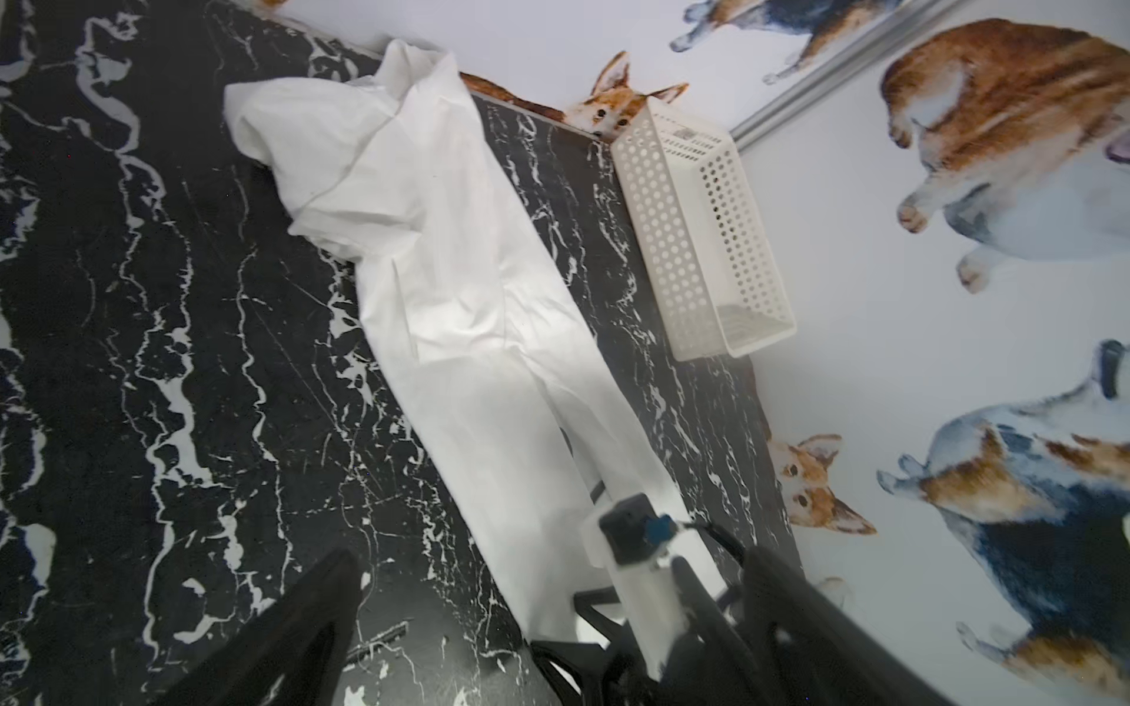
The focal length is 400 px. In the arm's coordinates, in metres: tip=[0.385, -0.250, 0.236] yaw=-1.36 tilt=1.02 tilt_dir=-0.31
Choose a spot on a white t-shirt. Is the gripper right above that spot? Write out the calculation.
White t-shirt: pixel (439, 275)
Where the gripper would land: (338, 530)
Offset right in the image ≈ 0.043 m
Offset up in the image ≈ 0.187 m
Image right, in the arm's axes = (cos(yaw), sin(yaw)) = (cos(-1.36), sin(-1.36)) = (0.209, -0.978)
Image up, in the arm's axes = (-sin(yaw), cos(yaw)) = (0.978, 0.209)
Move = offset right * image right + offset up * image up = 0.043 * (0.209, -0.978) + 0.187 * (0.978, 0.209) = (0.192, -0.003) m
Goal = tip + move = (0.385, -0.250) + (0.192, -0.003) = (0.577, -0.253) m
Length of the move = sqrt(0.192^2 + (-0.003)^2) = 0.192 m
Lined up (within 0.02 m)? 0.192 >= 0.02, so no
